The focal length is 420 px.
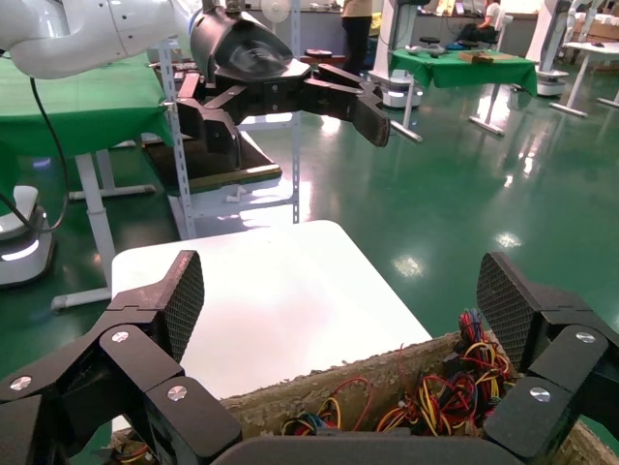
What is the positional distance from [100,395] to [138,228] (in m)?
2.189

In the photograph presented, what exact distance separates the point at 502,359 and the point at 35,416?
1.292ft

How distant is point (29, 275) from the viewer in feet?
5.781

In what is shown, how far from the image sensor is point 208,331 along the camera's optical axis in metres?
0.759

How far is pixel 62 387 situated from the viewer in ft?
0.289

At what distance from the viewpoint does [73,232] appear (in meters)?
2.124

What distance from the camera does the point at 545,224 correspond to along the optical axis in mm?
2303

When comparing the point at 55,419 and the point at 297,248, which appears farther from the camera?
the point at 297,248

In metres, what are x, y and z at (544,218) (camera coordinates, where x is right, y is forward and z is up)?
(1.318, 2.354, 0.079)

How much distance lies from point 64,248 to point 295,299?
1657mm

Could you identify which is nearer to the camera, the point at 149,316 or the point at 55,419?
the point at 55,419

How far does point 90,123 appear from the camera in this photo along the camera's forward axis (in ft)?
4.066

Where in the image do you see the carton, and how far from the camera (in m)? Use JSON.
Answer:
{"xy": [335, 392], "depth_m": 0.395}

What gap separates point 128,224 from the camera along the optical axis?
2.148 metres

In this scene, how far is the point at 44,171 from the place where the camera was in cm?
262.6

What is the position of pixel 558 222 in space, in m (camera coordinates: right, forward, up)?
(1.381, 2.318, 0.056)

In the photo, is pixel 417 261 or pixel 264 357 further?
pixel 417 261

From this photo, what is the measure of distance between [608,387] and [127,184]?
2677mm
